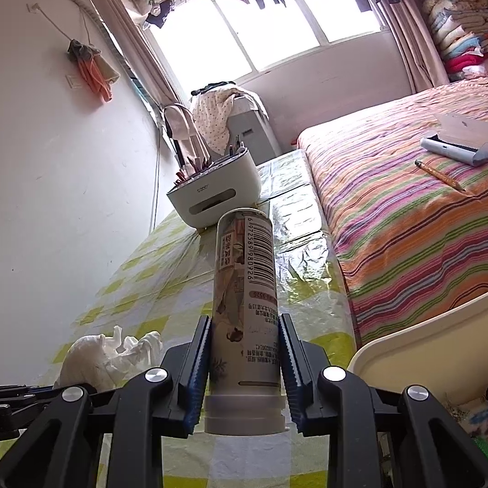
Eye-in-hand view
<question>More than 6 cm wide: is that true of the bottle at 244,297? Answer yes or no.</question>
<answer>No.</answer>
<question>How far is the bin at 472,306 from where the picture was taken? Roughly is fine.</question>
<answer>15 cm.</answer>
